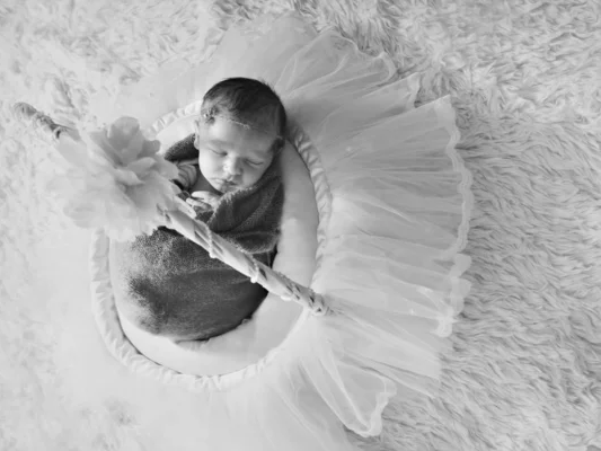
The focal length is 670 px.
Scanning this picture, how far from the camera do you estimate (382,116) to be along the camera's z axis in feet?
3.76

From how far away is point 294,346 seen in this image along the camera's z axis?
1035mm

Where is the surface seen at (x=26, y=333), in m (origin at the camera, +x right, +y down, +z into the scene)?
(-0.59, 0.23, 1.44)

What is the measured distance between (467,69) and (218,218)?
1.72 ft

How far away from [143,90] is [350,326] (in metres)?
0.58

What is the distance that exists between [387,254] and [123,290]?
41cm

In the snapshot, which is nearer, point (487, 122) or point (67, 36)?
point (487, 122)

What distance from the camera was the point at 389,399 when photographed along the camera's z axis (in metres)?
1.20

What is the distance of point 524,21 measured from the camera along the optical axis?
1146mm

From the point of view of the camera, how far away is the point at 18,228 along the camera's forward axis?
146 cm

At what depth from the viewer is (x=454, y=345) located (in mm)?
1175

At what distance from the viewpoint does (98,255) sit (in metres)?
1.16

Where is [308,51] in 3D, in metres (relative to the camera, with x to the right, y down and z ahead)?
(0.01, -0.31, 1.18)

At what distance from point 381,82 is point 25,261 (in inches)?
33.7

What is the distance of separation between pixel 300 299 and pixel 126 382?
469mm

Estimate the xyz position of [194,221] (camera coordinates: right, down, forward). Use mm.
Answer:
(-119, -4, 748)

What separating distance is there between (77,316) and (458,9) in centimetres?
89

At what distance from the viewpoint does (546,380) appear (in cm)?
114

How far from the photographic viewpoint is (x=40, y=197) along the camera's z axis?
1.45 m

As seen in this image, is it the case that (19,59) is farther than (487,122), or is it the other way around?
(19,59)
